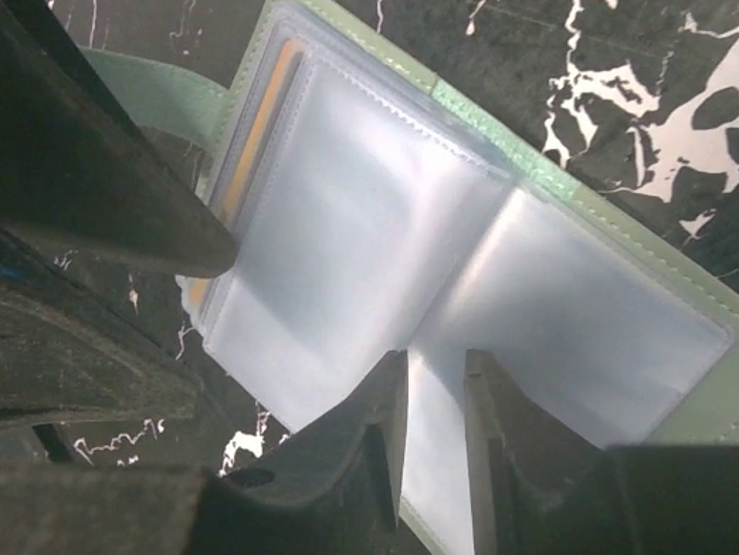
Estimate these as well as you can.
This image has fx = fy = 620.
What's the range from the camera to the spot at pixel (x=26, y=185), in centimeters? 15.1 centimeters
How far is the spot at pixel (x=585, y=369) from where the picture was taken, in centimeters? 13.2 centimeters
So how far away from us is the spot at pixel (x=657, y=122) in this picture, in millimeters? 119 millimeters
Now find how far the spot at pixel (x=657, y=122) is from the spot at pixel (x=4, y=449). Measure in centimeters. 36.4 centimeters
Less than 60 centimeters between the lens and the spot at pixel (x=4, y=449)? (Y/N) Y
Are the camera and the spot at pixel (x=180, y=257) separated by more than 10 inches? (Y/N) N
